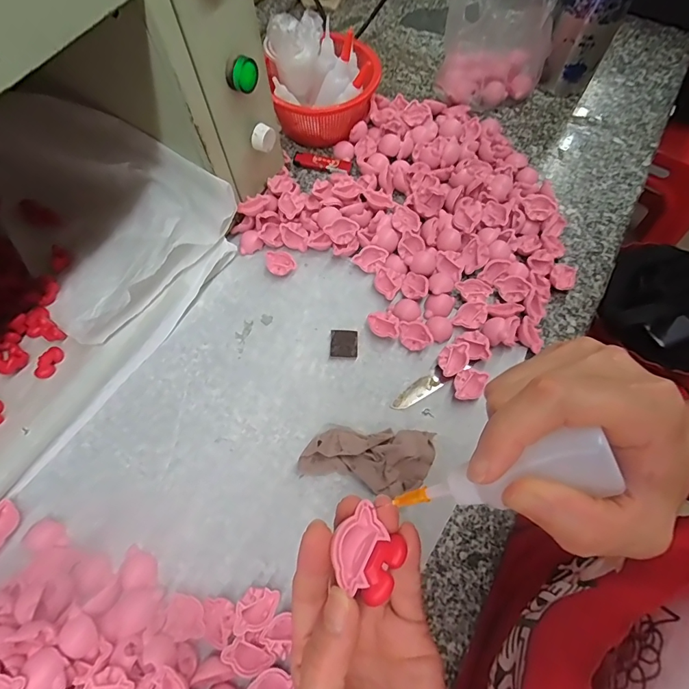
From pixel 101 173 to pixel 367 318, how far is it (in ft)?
1.07

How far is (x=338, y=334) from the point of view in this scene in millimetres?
423

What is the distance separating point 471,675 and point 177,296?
416 mm

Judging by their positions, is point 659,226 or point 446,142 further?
point 659,226

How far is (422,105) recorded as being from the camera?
0.54 meters

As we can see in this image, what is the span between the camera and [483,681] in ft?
0.87

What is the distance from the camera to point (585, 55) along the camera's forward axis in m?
0.54

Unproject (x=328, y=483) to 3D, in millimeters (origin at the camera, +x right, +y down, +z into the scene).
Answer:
(-14, 124, 368)

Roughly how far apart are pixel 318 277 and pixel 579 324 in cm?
28.4

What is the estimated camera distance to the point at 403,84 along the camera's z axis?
23.83 inches

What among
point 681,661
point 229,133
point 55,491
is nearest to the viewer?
point 681,661

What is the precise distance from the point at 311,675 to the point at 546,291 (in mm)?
408

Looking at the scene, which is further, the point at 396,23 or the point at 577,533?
the point at 396,23

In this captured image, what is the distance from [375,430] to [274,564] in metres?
0.14

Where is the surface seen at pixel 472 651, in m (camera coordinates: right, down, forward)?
(0.096, 0.229, 0.307)

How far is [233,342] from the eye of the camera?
0.43 metres

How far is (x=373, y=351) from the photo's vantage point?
42.3 cm

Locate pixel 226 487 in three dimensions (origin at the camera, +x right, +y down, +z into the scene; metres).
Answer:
(-0.104, 0.127, 0.364)

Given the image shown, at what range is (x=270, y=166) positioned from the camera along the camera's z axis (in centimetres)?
48.8

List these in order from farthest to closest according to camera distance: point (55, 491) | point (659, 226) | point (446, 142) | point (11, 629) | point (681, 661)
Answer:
point (659, 226) → point (446, 142) → point (55, 491) → point (11, 629) → point (681, 661)

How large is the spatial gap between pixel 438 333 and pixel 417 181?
20.3cm

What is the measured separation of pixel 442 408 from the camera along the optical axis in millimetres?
396

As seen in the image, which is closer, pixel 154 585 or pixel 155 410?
pixel 154 585
